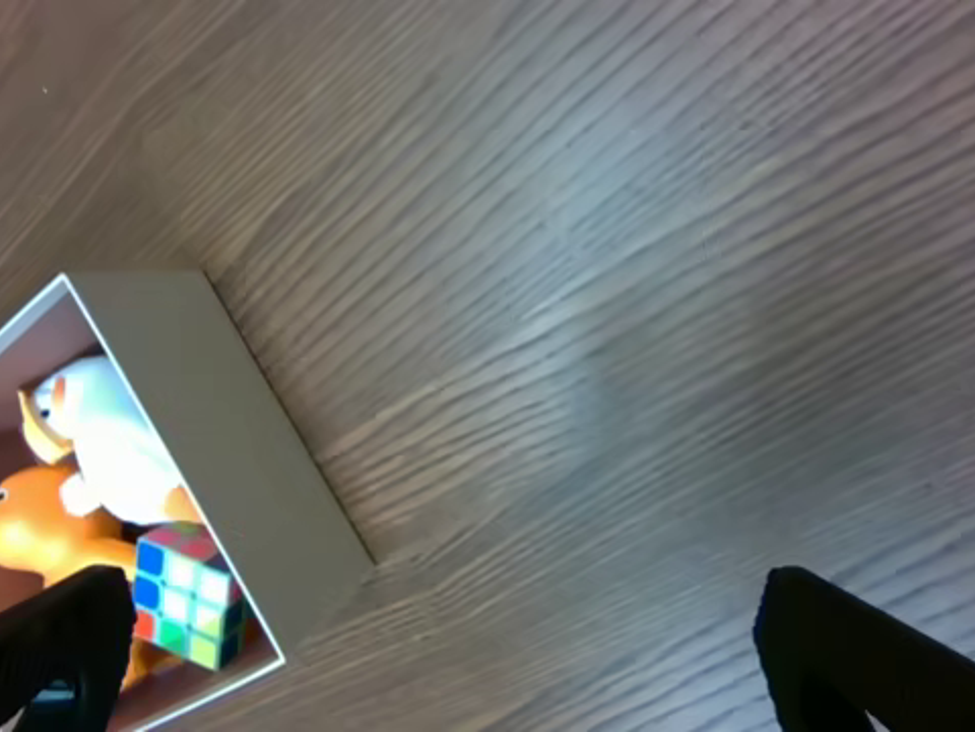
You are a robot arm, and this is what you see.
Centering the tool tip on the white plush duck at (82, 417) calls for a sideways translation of 17.1 centimetres left.
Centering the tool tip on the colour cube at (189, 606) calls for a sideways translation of 12.3 centimetres left.
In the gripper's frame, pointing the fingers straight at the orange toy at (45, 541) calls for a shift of 21.2 centimetres left and 16.4 centimetres down.
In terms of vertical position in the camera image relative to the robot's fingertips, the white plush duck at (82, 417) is further up.
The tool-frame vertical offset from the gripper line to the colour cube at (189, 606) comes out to 17.4 centimetres down.
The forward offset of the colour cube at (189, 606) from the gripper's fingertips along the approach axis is 17.3 centimetres.
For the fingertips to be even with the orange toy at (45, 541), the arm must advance 20.9 centimetres.
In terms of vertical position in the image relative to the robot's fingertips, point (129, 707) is further down.
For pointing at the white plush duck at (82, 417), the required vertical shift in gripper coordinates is down.
